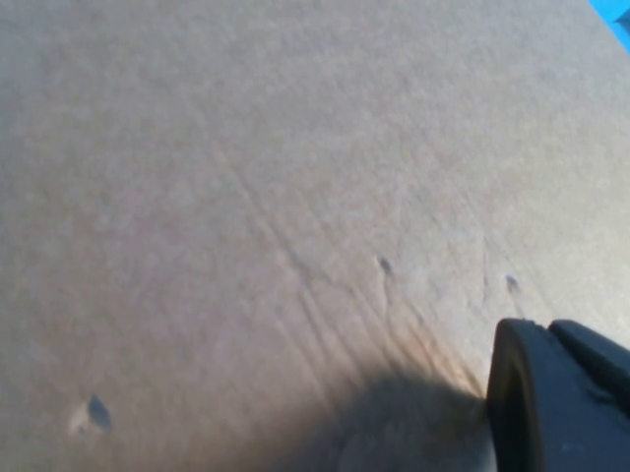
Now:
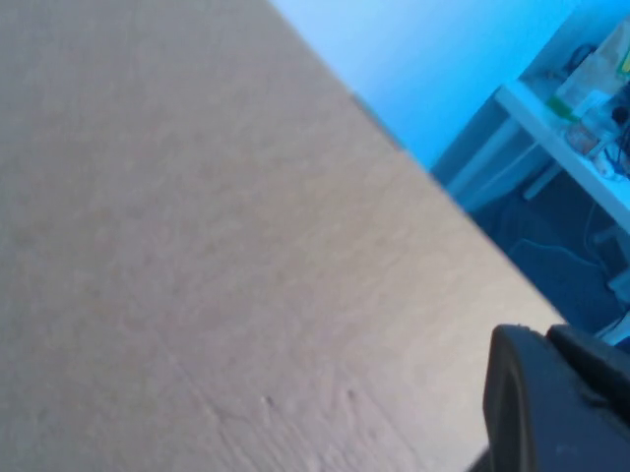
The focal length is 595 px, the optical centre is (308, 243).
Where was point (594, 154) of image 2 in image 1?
out of view
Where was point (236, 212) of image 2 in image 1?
[468, 111]
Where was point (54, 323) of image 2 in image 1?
[219, 280]
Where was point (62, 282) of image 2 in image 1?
[227, 202]
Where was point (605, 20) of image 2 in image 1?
out of view
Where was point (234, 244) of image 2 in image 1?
[472, 163]
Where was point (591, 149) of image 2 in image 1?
out of view
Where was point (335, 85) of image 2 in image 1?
out of view
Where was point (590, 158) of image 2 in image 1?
out of view
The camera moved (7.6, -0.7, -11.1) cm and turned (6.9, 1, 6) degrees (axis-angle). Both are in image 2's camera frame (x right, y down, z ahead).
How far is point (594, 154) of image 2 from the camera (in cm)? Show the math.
In image 1: out of view, so can't triangulate
Depth by eye ~ 116.7 cm
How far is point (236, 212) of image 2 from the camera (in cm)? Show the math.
In image 1: (468, 111)
Lens distortion: small
With the camera's turn undone = (468, 111) rotated by (-6.9, -1, -6) degrees = (443, 170)
Shift in x = 443 - 236 = 207 px
Pixels from centre = 443 - 308 = 135 px
Depth = (focal length * move right - pixels from centre * move ahead) / shift = (595 * 7.6 - 135 * (-11.1)) / 207 = (4522 - (-1498.5)) / 207 = 6020.5 / 207 = 29.1 cm
